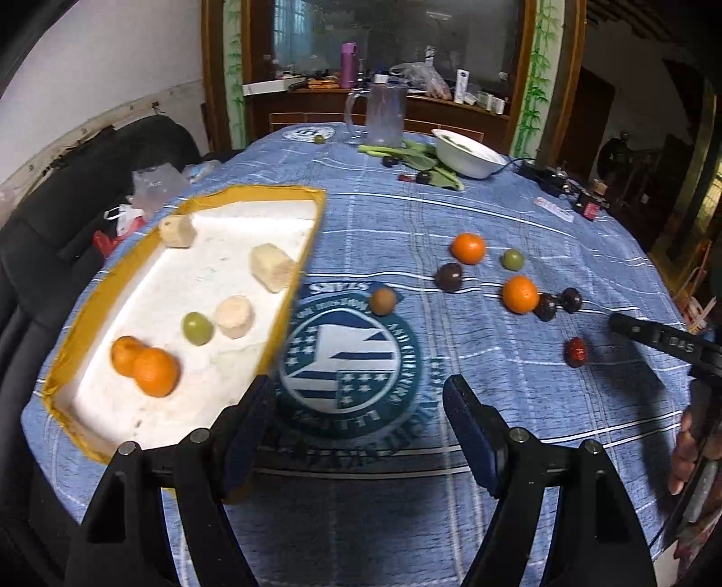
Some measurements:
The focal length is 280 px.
The actual distance between the spot at (x=337, y=141) and the spot at (x=440, y=189) is close to 31 cm.
The actual distance between the spot at (x=373, y=526) and the spot at (x=163, y=140) is close to 139 cm.
The actual distance between the spot at (x=330, y=405) and the spot at (x=305, y=114) is close to 128 cm.
Checking the spot at (x=305, y=114) against the spot at (x=330, y=405), the farther from the camera turns out to be the spot at (x=305, y=114).
The distance from the camera to the spot at (x=317, y=464) is 14 cm.
